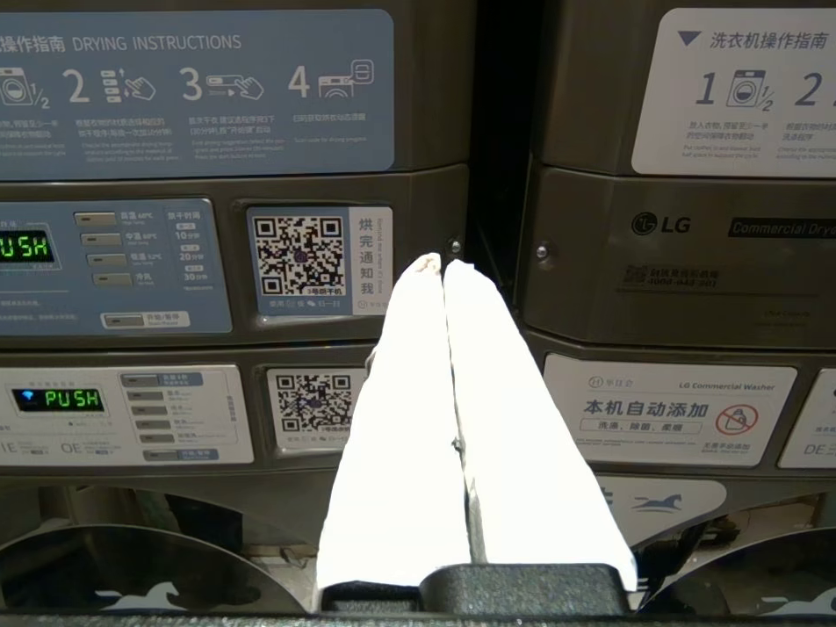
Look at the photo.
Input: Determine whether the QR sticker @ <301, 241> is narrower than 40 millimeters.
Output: Nope
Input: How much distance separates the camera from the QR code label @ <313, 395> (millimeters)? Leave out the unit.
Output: 479
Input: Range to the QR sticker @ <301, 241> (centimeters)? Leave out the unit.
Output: 40.8
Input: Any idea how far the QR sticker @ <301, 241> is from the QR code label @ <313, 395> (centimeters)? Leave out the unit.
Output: 13.8
